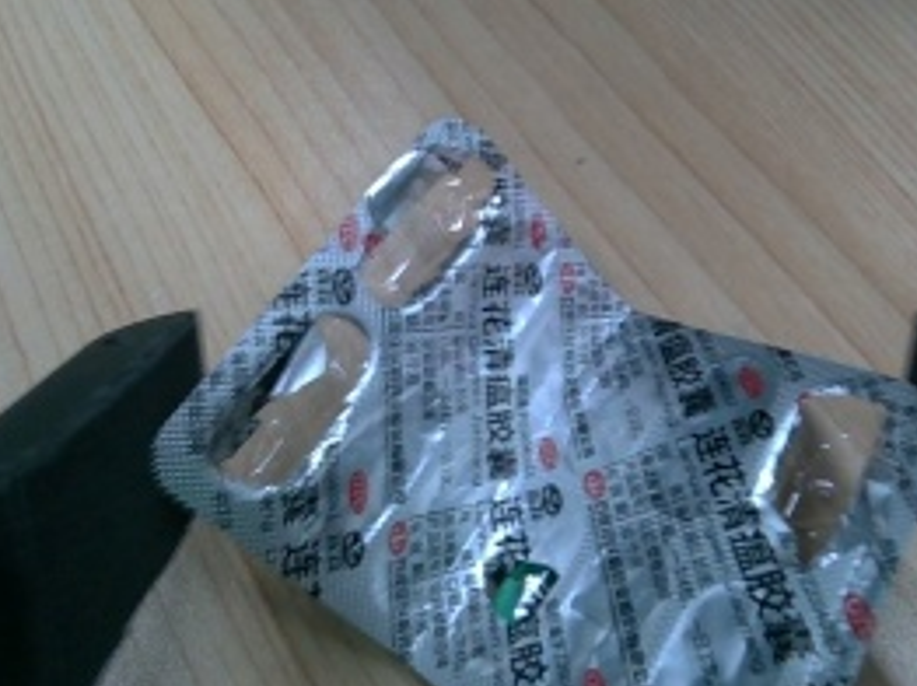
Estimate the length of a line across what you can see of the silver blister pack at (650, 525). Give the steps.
Real size: about 7.0 cm
Endpoints: (273, 304), (862, 650)
Size in the image = sqrt((862 - 273)^2 + (650 - 304)^2) = 683 px
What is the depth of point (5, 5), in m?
0.14
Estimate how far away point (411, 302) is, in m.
0.09
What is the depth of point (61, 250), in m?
0.12
